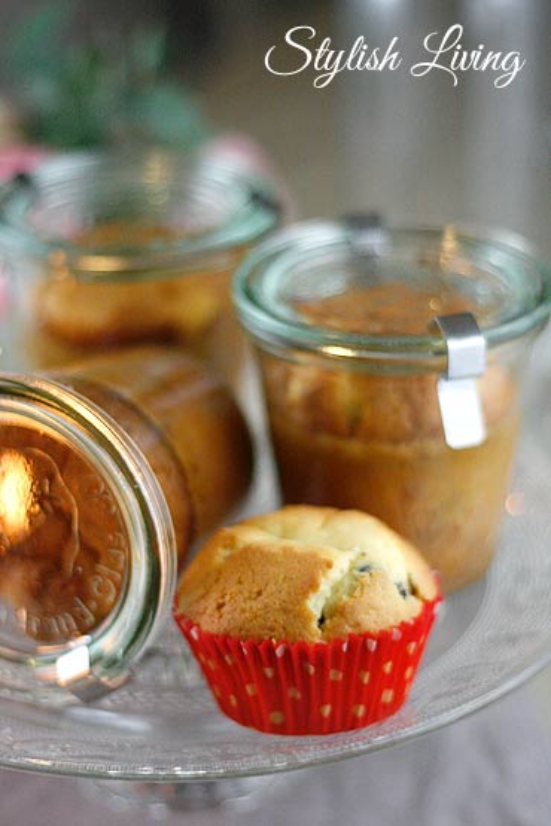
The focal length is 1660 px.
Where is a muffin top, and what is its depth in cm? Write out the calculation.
Location: (304, 578)
Edges: (179, 584), (429, 572)
Apparent size = sqrt((429 - 179)^2 + (584 - 572)^2) = 250 px
Physical size: about 6.8 cm
Depth = focal length * physical size / apparent size = 1660 * 6.8 / 250 = 45.2 cm
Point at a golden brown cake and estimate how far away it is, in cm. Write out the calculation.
Location: (393, 433)
Edges: (298, 302), (492, 555)
Apparent size = sqrt((492 - 298)^2 + (555 - 302)^2) = 319 px
Physical size: about 9.7 cm
Depth = focal length * physical size / apparent size = 1660 * 9.7 / 319 = 50.5 cm
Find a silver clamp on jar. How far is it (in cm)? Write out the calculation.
Location: (462, 381)
Edges: (460, 313), (462, 448)
Apparent size = sqrt((462 - 460)^2 + (448 - 313)^2) = 135 px
Physical size: about 3.9 cm
Depth = focal length * physical size / apparent size = 1660 * 3.9 / 135 = 48.0 cm
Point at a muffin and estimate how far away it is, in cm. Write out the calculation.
Location: (309, 619)
Edges: (177, 619), (434, 616)
Apparent size = sqrt((434 - 177)^2 + (619 - 616)^2) = 257 px
Physical size: about 7.0 cm
Depth = focal length * physical size / apparent size = 1660 * 7.0 / 257 = 45.2 cm
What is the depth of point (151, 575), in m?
0.458
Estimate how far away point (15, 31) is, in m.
0.690
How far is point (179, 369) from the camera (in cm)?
53.9
